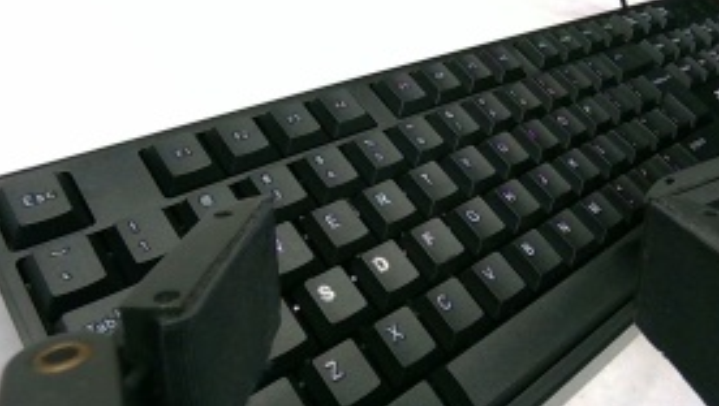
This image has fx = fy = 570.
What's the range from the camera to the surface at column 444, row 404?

146 mm.

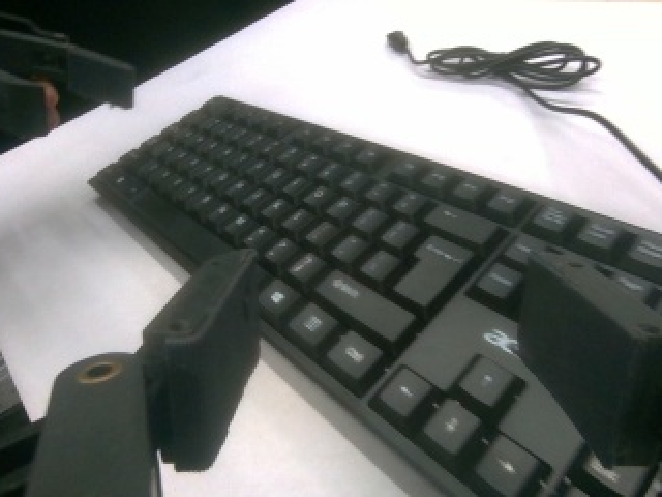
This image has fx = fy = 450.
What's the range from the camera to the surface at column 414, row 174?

231 mm.

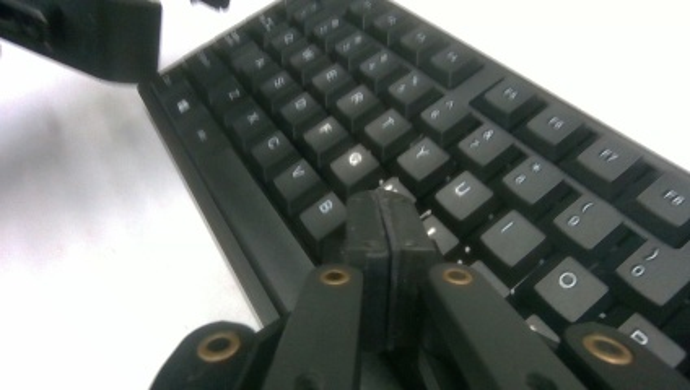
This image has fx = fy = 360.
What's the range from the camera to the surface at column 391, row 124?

131 mm.

